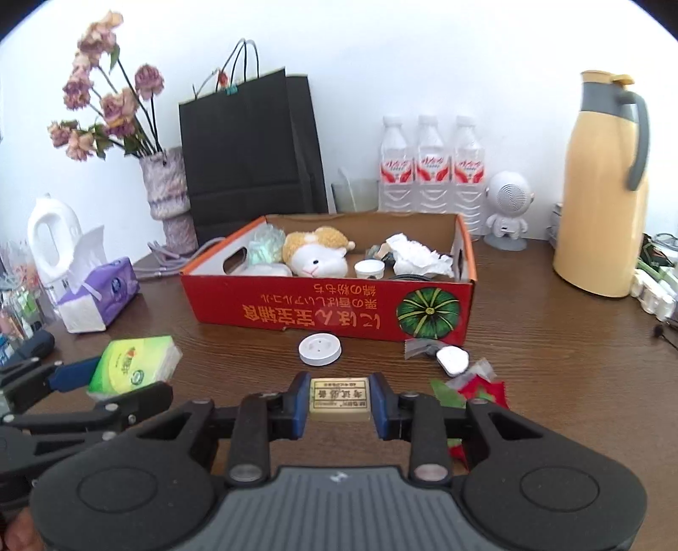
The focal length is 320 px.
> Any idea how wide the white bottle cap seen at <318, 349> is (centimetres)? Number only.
4.0
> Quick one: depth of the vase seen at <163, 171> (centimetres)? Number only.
52.6
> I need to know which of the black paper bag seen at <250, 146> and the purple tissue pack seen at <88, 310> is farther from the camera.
black paper bag
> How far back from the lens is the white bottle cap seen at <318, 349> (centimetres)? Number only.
29.6
